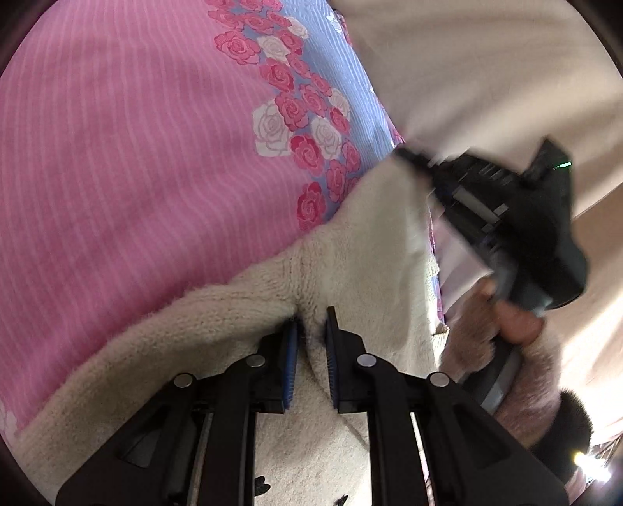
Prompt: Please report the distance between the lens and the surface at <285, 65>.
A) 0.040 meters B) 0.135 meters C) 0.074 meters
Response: B

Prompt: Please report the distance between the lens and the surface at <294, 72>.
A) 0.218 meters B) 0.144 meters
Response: B

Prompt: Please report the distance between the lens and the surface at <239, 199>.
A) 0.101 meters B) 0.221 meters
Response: A

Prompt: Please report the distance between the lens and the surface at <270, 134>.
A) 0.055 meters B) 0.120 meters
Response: B

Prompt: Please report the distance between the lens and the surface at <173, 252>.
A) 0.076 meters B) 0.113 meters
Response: A

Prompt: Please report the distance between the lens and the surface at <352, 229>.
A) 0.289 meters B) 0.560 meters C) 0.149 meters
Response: C

